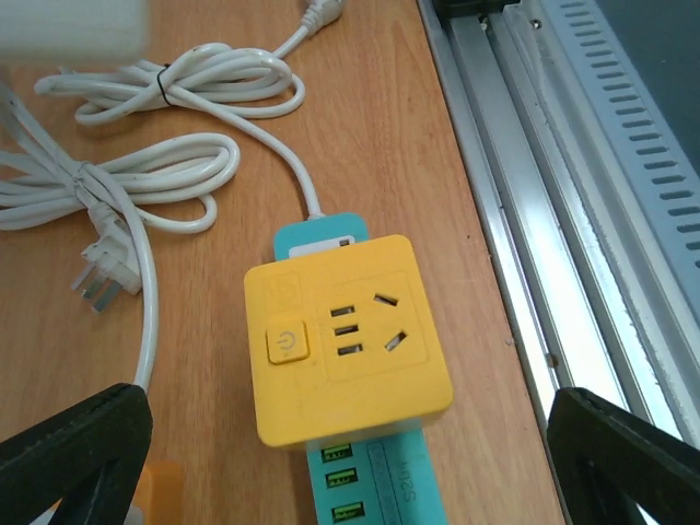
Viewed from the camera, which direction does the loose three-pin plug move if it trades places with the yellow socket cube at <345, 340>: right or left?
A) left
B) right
B

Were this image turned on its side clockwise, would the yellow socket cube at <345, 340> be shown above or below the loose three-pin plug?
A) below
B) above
A

